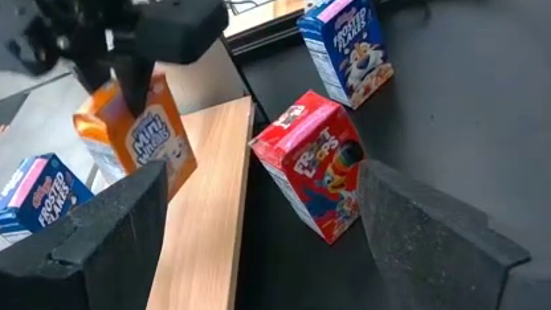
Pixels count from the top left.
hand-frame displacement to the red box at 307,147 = 5.4 cm right; 9.3 cm down; 21.0 cm forward
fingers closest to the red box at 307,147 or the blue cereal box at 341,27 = the red box
